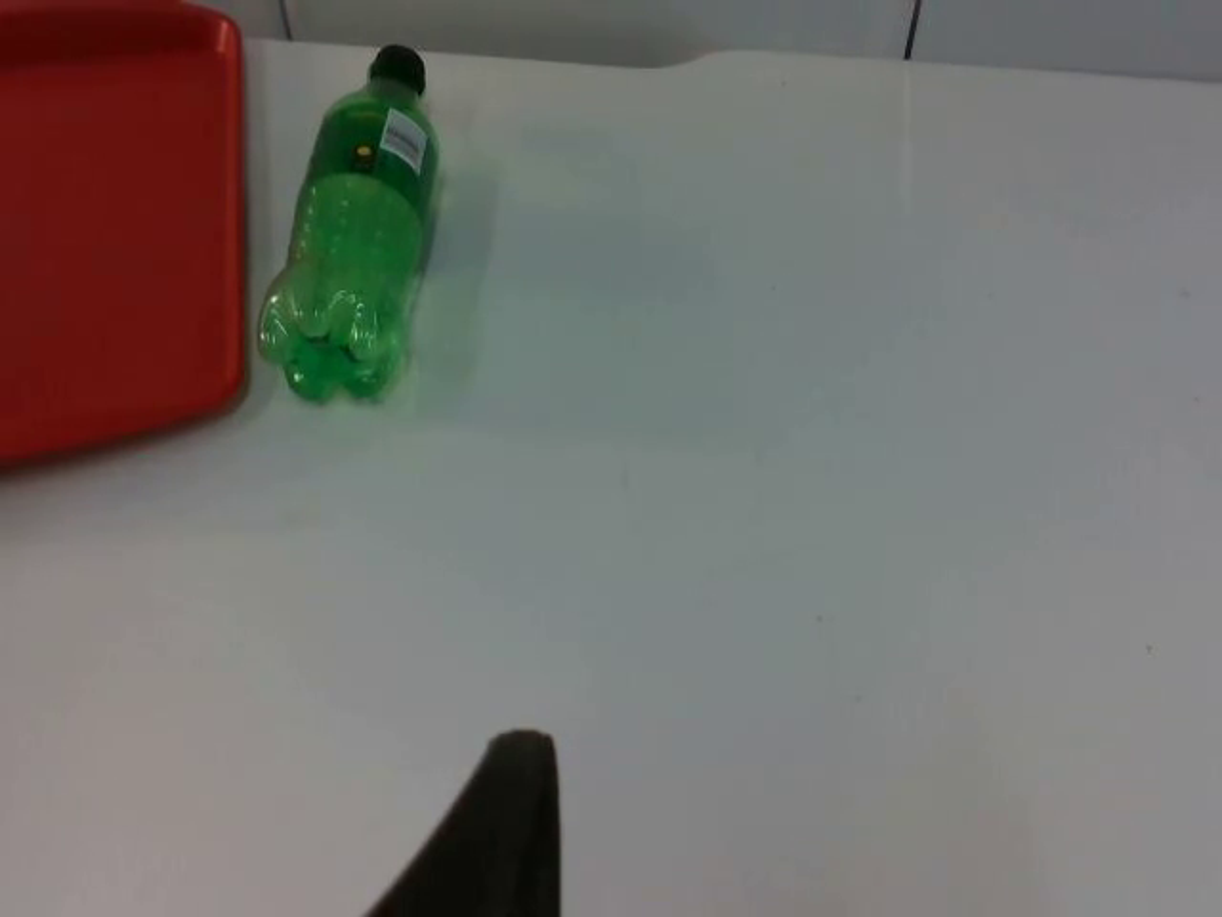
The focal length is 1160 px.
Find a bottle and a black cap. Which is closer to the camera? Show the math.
Bottle: at (337, 306), depth ~ 49.3 cm
Black cap: at (396, 62), depth ~ 63.2 cm
Depths: 49.3 < 63.2
Closer to the camera: bottle
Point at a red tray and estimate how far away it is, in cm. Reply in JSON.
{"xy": [121, 90], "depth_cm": 68.5}
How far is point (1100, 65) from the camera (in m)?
0.687
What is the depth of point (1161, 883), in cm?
38.2
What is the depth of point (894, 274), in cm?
57.6
